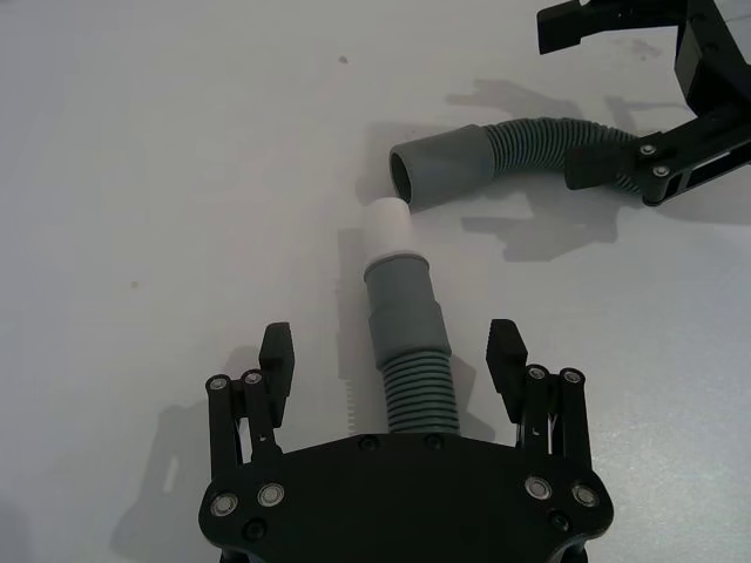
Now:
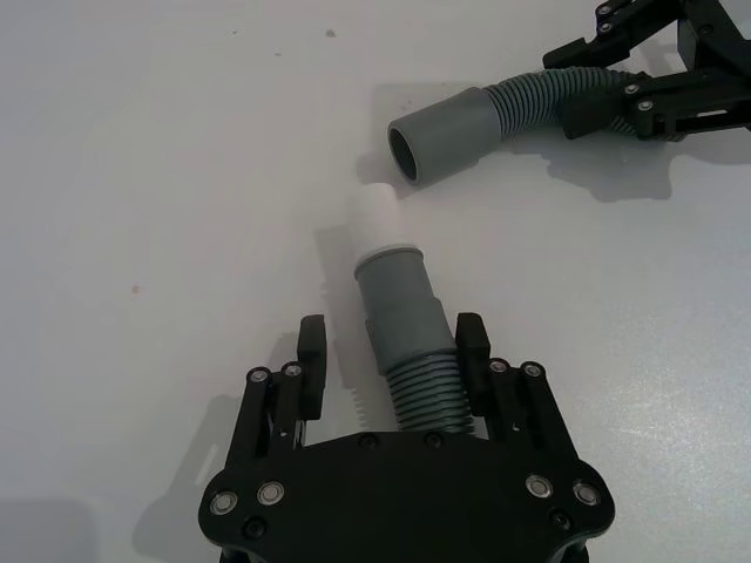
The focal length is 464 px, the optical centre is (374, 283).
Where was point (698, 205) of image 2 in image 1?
[658, 268]
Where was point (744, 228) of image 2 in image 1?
[696, 292]
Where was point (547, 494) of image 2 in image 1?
on the gripper
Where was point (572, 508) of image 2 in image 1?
on the gripper
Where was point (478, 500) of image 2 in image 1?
on the gripper
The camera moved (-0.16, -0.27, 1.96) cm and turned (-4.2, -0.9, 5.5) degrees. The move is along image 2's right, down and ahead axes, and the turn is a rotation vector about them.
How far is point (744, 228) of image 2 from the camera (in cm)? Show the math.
In image 1: (696, 292)
Lens distortion: small
Corrected for the turn = (696, 292) rotated by (4.2, 0.9, -5.5) degrees = (706, 226)
Shift in x = 706 - 744 = -38 px
Pixels from centre = 706 - 374 = 332 px
Depth = (focal length × move right - pixels from centre × move ahead) / shift = (464 × (-0.16) - 332 × 1.96) / (-38) = (-74.24 - 650.72) / (-38) = -724.96 / (-38) = 19.1 cm
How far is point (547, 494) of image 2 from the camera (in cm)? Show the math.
In image 1: it moves with the camera, so can't triangulate
Depth by eye ≈ 8.8 cm
